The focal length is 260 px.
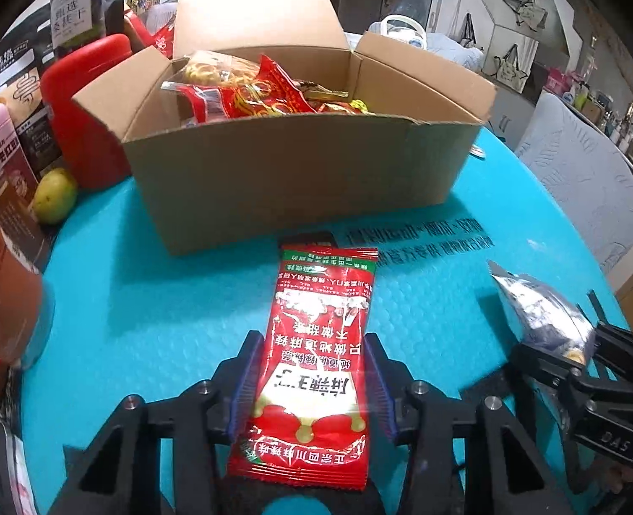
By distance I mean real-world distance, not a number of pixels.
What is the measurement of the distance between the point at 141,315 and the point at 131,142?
0.313 ft

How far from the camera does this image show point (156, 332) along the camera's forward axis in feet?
0.385

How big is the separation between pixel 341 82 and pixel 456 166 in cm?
23.1

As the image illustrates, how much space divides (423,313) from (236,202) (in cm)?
12.4

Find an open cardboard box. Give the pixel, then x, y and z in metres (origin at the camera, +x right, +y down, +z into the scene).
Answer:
[293,179], at (-0.012, -0.041, 0.131)

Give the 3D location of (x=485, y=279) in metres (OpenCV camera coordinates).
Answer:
(0.128, 0.015, 0.165)

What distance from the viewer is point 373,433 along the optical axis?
0.323 feet

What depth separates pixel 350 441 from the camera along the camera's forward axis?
8.7 cm

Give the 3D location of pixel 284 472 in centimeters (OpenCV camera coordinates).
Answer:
(-1.2, 8.6, 7.6)

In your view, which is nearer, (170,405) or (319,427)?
(170,405)

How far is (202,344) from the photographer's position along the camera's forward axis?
11.8cm

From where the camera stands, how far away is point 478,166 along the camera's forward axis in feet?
0.906

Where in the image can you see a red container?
[80,133]

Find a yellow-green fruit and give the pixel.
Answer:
(54, 193)

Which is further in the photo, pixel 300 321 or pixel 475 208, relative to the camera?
pixel 475 208

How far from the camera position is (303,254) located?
14.7cm

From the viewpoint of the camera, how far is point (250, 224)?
0.493 feet

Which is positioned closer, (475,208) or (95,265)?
(95,265)

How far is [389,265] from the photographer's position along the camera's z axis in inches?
6.37

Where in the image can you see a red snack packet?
(319, 356)

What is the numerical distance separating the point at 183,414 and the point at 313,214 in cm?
13.4
